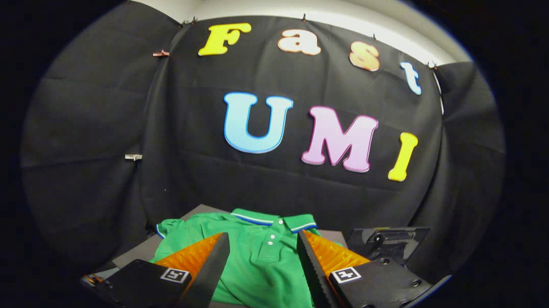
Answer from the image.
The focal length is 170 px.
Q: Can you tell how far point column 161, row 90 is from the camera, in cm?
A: 74.5cm
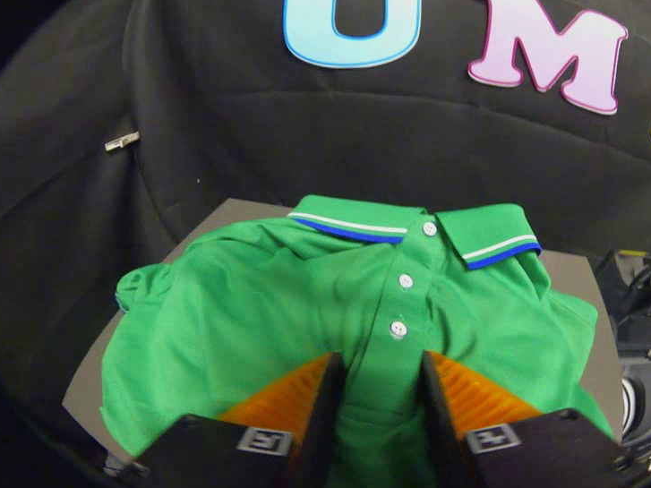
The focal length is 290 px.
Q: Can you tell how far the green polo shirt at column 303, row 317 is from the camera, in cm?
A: 16.0cm
